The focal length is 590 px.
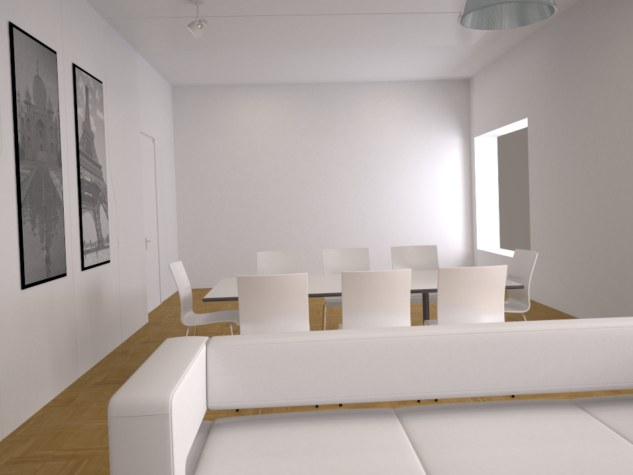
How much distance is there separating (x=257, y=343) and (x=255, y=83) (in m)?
8.43

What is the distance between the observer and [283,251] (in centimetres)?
605

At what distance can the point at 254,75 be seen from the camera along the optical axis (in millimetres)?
9536

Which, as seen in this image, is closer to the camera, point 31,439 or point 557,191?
point 31,439

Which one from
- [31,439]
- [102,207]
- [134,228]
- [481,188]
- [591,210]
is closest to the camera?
[31,439]

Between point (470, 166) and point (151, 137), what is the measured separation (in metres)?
5.46

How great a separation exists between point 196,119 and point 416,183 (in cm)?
400

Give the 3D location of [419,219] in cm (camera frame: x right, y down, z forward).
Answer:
(182, -32, 1048)

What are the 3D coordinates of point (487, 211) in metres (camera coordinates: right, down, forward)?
(2.98, -0.45, 10.29)

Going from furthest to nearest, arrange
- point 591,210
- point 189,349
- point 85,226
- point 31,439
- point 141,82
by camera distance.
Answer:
point 141,82
point 591,210
point 85,226
point 31,439
point 189,349

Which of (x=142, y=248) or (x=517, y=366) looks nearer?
(x=517, y=366)

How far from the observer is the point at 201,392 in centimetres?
220

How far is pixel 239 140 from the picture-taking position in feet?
33.7

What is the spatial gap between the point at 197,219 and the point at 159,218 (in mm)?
1407

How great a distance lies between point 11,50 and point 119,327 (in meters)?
3.15

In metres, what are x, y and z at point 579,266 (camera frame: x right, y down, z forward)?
(2.95, 0.33, 6.64)

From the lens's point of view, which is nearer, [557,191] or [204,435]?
[204,435]

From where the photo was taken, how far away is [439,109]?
34.1 feet

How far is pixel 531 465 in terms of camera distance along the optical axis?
191 centimetres

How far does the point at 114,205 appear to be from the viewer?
6.17m

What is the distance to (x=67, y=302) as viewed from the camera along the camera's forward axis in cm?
481

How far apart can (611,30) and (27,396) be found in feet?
19.7

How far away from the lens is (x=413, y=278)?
5073 mm
